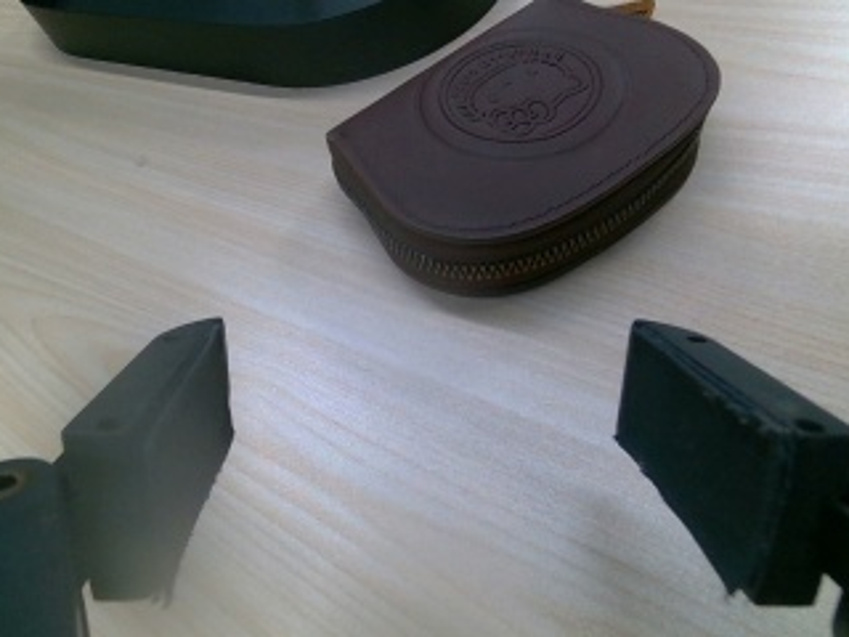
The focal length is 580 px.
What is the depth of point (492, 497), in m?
0.14
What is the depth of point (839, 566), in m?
0.07
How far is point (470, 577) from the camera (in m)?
0.13
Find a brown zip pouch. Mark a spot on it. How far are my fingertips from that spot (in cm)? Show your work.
Where the fingertips would meet: at (418, 351), depth ≈ 11.2 cm
Brown zip pouch: at (523, 152), depth ≈ 15.9 cm
Forward = object depth − fingertip depth = 15.9 − 11.2 = 4.7 cm
Right of the fingertips ≈ 3.3 cm
Down from the fingertips ≈ -5.2 cm
Total distance = √(forward² + right² + down²) = √(4.7² + 3.3² + (-5.2)²) = 7.7 cm
